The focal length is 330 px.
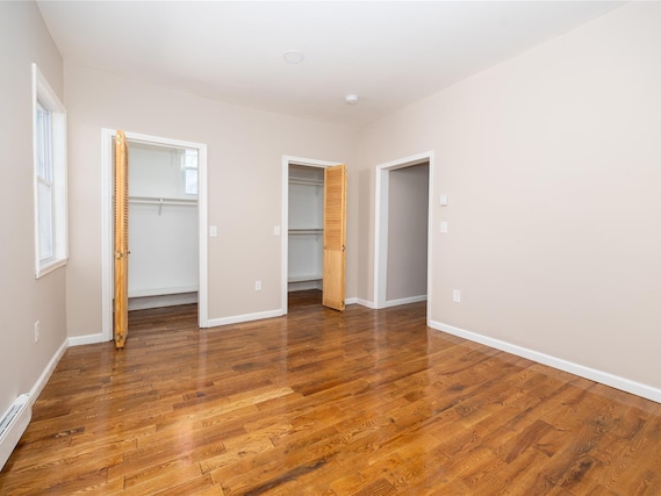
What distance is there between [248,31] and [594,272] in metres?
3.15

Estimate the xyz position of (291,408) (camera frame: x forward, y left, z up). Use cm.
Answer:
(207, 25, -100)

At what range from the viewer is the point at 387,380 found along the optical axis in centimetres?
245

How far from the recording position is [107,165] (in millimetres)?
3209

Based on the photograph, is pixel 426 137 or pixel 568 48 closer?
pixel 568 48

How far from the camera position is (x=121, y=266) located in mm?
3045

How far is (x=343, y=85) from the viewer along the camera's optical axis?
341 centimetres

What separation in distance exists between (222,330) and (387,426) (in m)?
2.36

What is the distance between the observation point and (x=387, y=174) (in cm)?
458

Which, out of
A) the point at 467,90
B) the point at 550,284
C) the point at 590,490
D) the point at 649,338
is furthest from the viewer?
the point at 467,90

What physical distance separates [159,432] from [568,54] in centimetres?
379

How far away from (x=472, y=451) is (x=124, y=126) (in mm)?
3913

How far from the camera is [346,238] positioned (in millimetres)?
4805

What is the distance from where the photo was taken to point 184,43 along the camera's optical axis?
2687 mm

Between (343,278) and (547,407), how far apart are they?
2760 millimetres

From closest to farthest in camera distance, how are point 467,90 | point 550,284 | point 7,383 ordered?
point 7,383 < point 550,284 < point 467,90

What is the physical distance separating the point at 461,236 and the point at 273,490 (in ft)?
9.28

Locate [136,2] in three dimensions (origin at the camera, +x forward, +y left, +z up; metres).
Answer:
(2.23, 1.30, 1.64)

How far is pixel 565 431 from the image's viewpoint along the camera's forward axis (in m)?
1.85

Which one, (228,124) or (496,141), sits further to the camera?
(228,124)

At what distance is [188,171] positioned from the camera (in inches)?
187

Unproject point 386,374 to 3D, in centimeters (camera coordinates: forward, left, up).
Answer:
(255, -43, -97)

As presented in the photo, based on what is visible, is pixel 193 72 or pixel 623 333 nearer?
pixel 623 333
